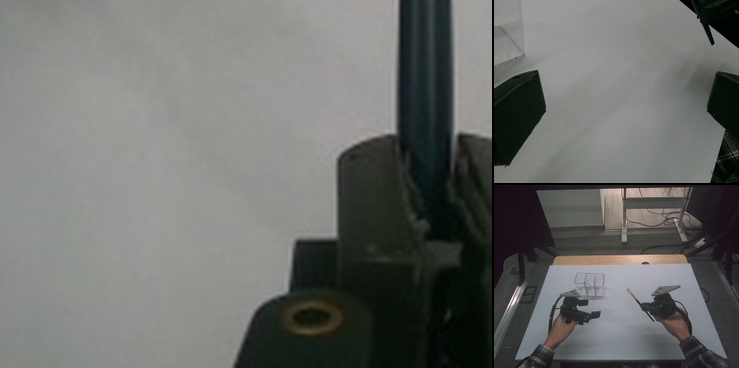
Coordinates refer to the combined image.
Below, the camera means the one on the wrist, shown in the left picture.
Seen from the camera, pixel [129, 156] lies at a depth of 10.5 in.
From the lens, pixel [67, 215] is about 10.3 in away.
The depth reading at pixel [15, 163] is 10.9 in.
